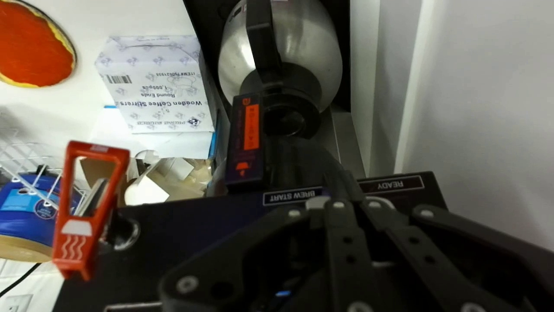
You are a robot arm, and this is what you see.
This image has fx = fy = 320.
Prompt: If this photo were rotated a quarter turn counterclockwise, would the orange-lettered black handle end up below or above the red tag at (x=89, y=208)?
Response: Above

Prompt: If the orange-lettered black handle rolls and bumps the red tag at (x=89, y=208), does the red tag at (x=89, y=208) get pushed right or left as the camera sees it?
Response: Left

